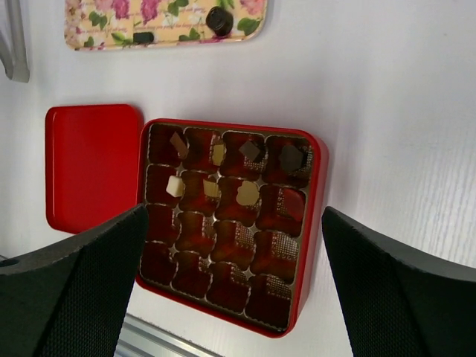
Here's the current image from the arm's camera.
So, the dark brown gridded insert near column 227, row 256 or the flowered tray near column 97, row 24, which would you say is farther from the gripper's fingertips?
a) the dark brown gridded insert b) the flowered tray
b
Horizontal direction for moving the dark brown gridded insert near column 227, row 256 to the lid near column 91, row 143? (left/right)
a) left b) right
a
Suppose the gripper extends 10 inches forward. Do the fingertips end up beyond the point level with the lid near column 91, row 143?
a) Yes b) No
a
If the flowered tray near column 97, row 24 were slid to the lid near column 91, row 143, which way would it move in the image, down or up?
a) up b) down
b
